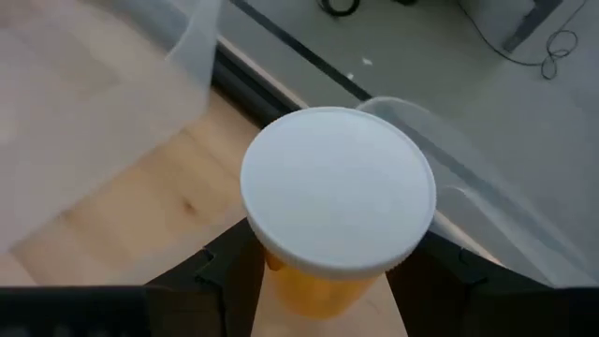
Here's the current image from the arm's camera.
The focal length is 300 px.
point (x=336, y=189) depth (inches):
3
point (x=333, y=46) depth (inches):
64
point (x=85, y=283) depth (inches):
5
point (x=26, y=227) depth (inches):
5
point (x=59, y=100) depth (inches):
7
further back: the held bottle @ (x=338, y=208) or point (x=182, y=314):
held bottle @ (x=338, y=208)
